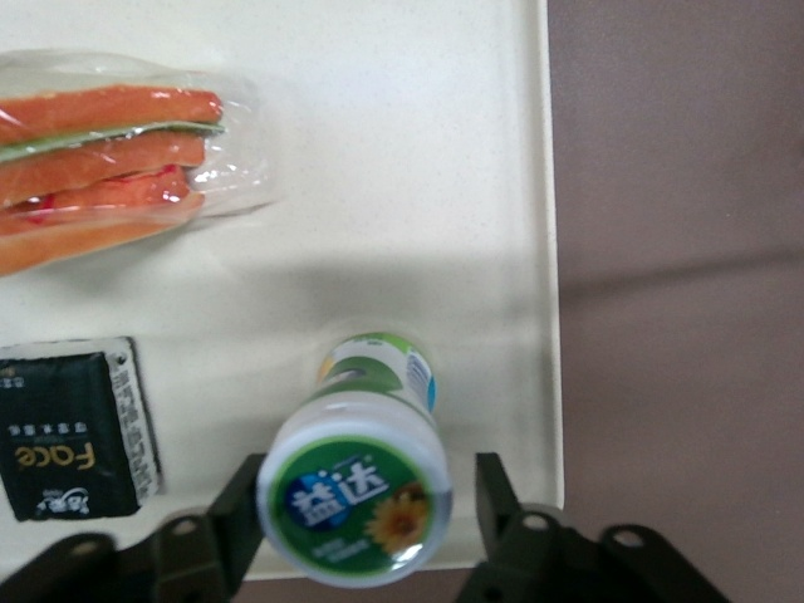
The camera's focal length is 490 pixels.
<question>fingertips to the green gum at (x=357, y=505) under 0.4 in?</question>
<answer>No</answer>
